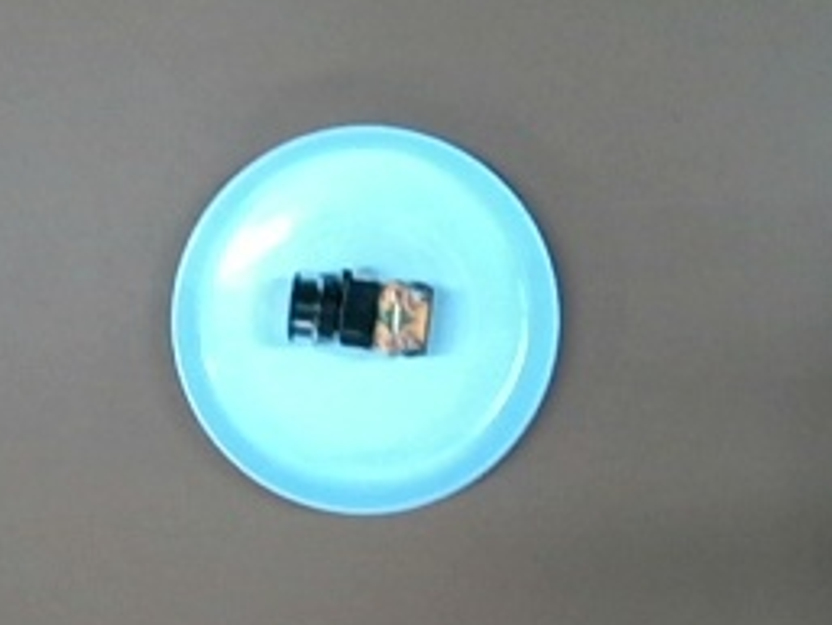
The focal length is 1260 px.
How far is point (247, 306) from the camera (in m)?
0.616
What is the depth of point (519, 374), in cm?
60.0
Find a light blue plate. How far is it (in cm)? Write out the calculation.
Position in the image: (351, 432)
Opposite edges: (365, 127), (365, 513)
Apparent span = 513 - 127 = 386 px
Physical span ≈ 18.5 cm
Depth = focal length × physical span / apparent span = 1260 × 18.5 / 386 = 60.4 cm
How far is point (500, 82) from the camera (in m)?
0.594
